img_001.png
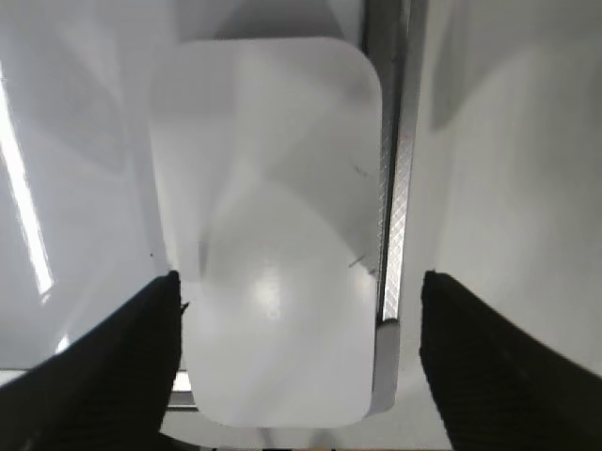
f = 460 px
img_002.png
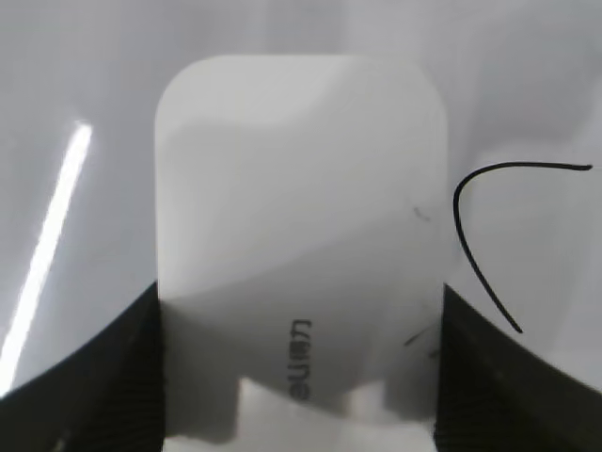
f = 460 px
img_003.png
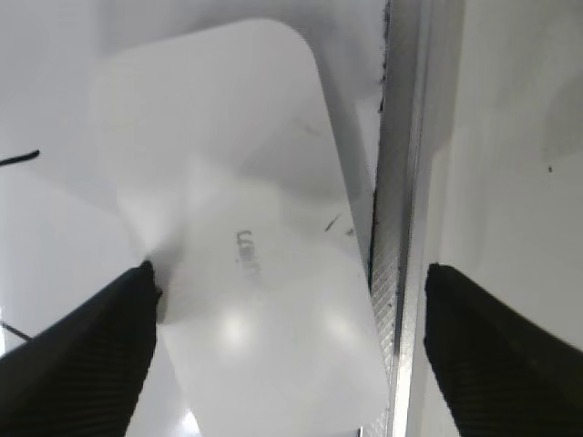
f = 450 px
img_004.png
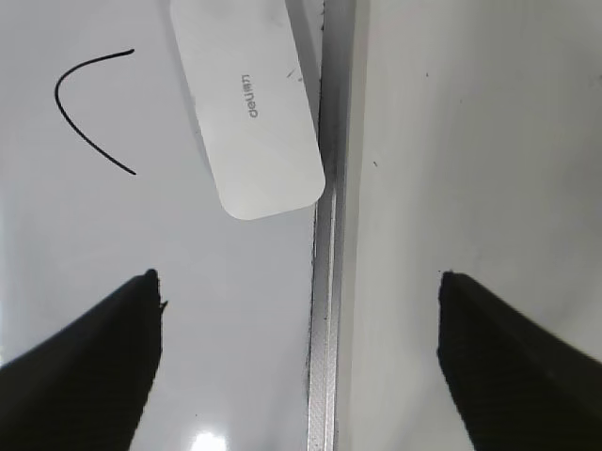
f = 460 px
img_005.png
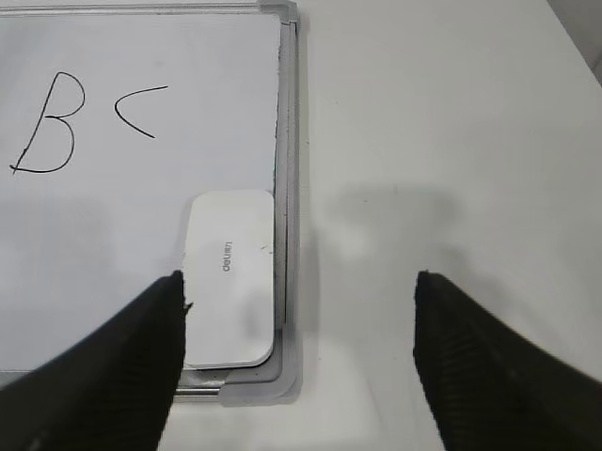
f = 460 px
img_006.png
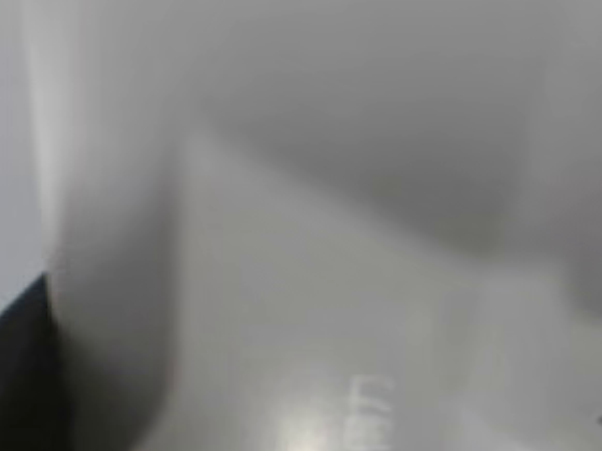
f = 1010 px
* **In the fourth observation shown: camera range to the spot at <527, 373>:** 78 millimetres
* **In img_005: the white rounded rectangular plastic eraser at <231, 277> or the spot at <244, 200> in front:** the white rounded rectangular plastic eraser at <231, 277>
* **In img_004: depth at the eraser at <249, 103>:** 260 millimetres
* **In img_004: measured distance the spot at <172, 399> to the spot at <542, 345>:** 295 millimetres
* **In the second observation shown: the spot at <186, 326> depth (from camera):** 99 millimetres
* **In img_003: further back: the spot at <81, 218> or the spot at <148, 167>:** the spot at <81, 218>
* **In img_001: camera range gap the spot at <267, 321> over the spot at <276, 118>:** 25 millimetres
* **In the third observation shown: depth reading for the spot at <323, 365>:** 139 millimetres
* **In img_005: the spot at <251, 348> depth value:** 287 millimetres
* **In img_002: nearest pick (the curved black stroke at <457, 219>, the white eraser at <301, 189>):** the white eraser
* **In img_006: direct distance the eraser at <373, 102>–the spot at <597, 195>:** 22 millimetres
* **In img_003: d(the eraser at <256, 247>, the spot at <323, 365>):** 43 millimetres
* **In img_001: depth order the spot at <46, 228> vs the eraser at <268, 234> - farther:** the spot at <46, 228>
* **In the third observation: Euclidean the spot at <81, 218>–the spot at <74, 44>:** 62 millimetres
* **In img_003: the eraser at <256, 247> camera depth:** 131 millimetres
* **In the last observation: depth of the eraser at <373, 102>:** 91 millimetres
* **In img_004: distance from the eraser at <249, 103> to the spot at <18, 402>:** 213 millimetres
